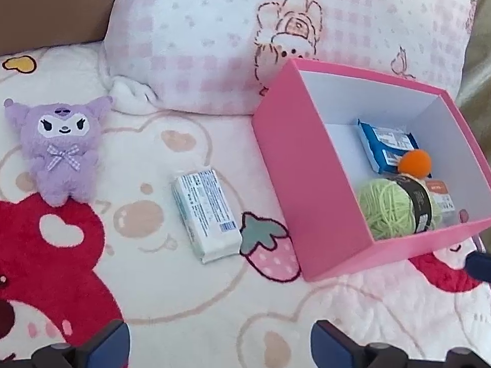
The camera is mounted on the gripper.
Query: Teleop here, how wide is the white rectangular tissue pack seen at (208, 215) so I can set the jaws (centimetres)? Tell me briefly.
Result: 4.7 cm or so.
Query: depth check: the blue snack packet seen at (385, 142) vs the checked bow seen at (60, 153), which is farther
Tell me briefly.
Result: The blue snack packet, I'd say.
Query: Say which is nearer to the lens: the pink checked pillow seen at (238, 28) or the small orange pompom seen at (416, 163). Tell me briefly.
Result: The pink checked pillow is closer.
